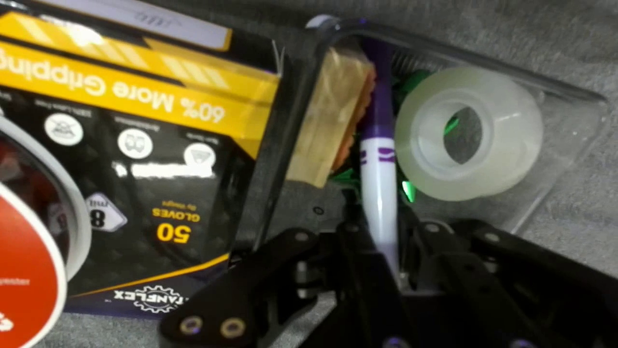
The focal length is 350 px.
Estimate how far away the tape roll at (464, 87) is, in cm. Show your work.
Real span ≈ 5.3 cm
Opposite edges: (460, 67), (476, 197)
Span in the image = √((476 − 460)² + (197 − 67)²) = 131 px
Distance = focal length × real span / span in the image = 350 × 5.3 / 131 = 14.2 cm
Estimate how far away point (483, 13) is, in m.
0.167
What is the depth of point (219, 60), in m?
0.119
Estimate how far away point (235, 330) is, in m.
0.086
